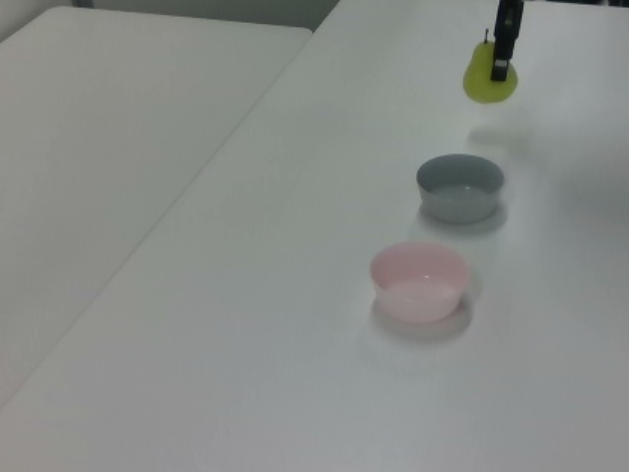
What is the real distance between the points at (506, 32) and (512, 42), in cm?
1.9
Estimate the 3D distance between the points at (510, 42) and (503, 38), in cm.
1.2
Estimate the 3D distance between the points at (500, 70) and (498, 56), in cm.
3.3
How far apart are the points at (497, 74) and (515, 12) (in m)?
0.095
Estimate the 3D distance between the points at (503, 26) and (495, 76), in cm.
9.1
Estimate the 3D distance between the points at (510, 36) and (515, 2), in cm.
4.8
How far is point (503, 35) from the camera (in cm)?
125.8
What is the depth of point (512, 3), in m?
1.258
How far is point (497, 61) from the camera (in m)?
1.315
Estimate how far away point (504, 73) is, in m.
1.316
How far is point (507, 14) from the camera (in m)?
1.264
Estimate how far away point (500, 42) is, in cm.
126.8
